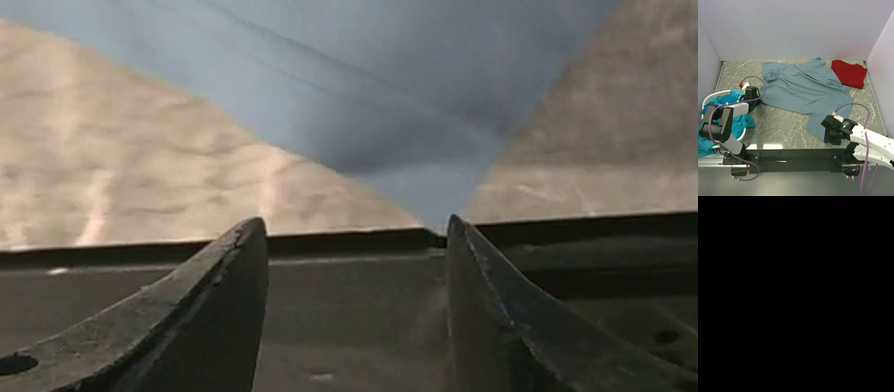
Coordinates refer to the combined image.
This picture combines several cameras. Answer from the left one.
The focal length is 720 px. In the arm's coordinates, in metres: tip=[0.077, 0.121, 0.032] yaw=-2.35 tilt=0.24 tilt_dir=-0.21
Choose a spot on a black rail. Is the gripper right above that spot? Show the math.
Black rail: at (331, 265)
Going straight down, the gripper lands at: (372, 163)
Gap right in the image ≈ -0.011 m
Gap up in the image ≈ -0.036 m
Image right, in the arm's axes = (cos(yaw), sin(yaw)) = (cos(-2.35), sin(-2.35)) = (-0.703, -0.711)
Image up, in the arm's axes = (-sin(yaw), cos(yaw)) = (0.711, -0.703)
Move = gap right * image right + gap up * image up = -0.011 * (-0.703, -0.711) + (-0.036) * (0.711, -0.703) = (-0.018, 0.033) m
Goal = tip + move = (0.077, 0.121) + (-0.018, 0.033) = (0.059, 0.154) m
Length of the move = sqrt((-0.018)^2 + 0.033^2) = 0.038 m
Lined up (within 0.02 m)? 0.038 >= 0.02, so no
